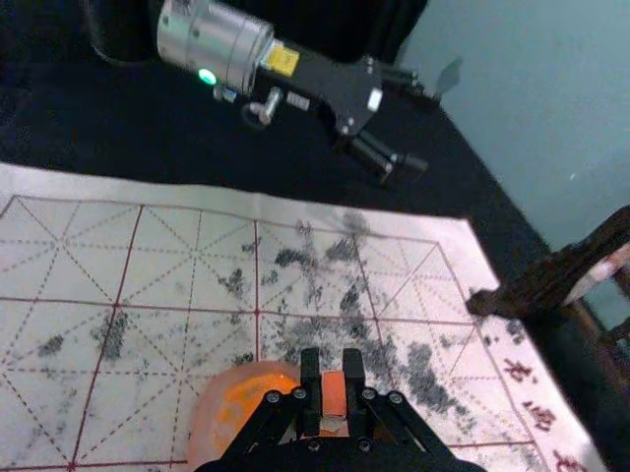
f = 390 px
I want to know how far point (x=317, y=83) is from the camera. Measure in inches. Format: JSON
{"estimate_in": 11.5}

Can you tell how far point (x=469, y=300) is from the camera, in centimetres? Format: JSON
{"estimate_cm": 35.9}

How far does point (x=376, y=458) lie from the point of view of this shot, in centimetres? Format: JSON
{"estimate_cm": 10.2}

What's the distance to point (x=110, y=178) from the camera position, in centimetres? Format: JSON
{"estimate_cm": 35.0}

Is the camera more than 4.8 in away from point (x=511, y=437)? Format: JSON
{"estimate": true}

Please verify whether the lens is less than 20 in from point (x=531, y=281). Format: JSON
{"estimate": true}

